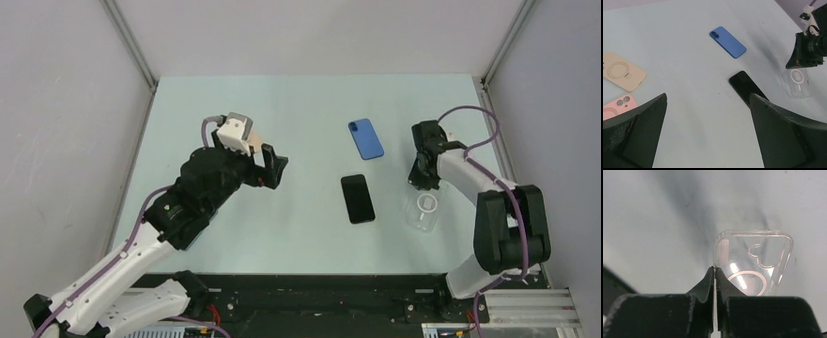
Q: Ignoring left-right and up-down, how far ahead of the fingers along the gripper's axis is the pink case located at x=612, y=108 in mm? A rough figure will do. Answer in a sentence.
A: Projected onto the approach axis, the distance from the fingertips to the pink case located at x=612, y=108 comes to 98mm.
Q: What lateral offset do the fingertips have to make up to be aligned with the cream case located at x=619, y=72 in mm? A rough figure will do. Answer in a sentence.
A: The arm's lateral step to align the jaws with the cream case located at x=619, y=72 is 262mm to the left.
Q: Along the approach direction, how far must the gripper still advance to reach the cream case located at x=619, y=72 in mm? A rough figure will do. Answer in a sentence.
A: For the fingertips to be even with the cream case located at x=619, y=72, the arm must advance 205mm.
Q: By how much, and which way, is the pink case located at x=612, y=108 off to the side of the gripper in mm? A rough figure will do. Answer in a sentence.
A: To be in line with the pink case located at x=612, y=108, the fingertips should slide 249mm to the left.
